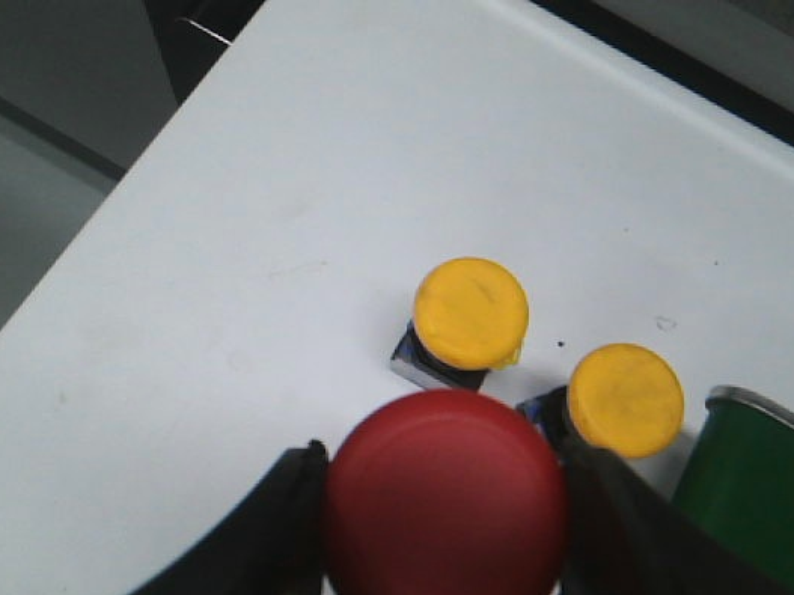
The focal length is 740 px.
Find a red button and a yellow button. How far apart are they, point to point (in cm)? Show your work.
Red button: at (445, 515), depth ≈ 11.1 cm
Yellow button: at (472, 302), depth ≈ 23.9 cm
Offset across the image ≈ 3.8 cm
Depth offset = 23.9 - 11.1 = 12.8 cm
Straight-line distance = √(offset across the image² + depth offset²) = √(3.8² + 12.8²) = 13.4 cm
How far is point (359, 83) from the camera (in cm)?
33.9
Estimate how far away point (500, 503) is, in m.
0.113
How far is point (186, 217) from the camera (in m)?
0.309
